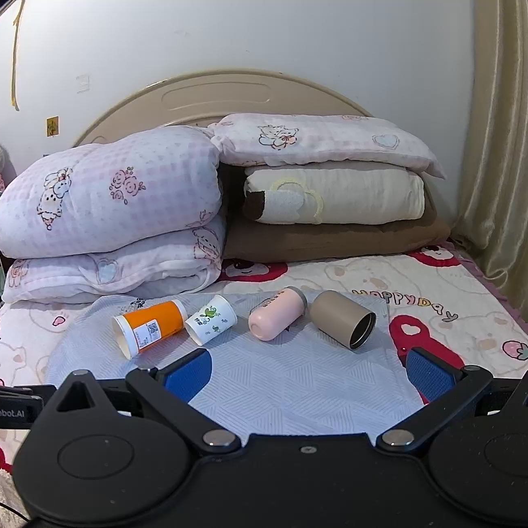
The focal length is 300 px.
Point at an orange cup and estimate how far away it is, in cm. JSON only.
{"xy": [139, 329], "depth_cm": 44.7}
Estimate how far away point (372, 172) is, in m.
0.741
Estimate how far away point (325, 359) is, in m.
0.505
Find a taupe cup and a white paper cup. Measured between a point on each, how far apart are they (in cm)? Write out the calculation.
Taupe cup: at (337, 316), depth ~ 51.5 cm
White paper cup: at (217, 316), depth ~ 51.0 cm
Offset in the image plane ~ 20.8 cm
Depth offset = 51.5 - 51.0 = 0.5 cm
Total distance = sqrt(offset in the image plane**2 + depth offset**2) = sqrt(20.8**2 + 0.5**2) = 20.8 cm
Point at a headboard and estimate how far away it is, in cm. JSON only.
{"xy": [200, 98], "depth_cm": 87.7}
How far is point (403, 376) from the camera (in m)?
0.487
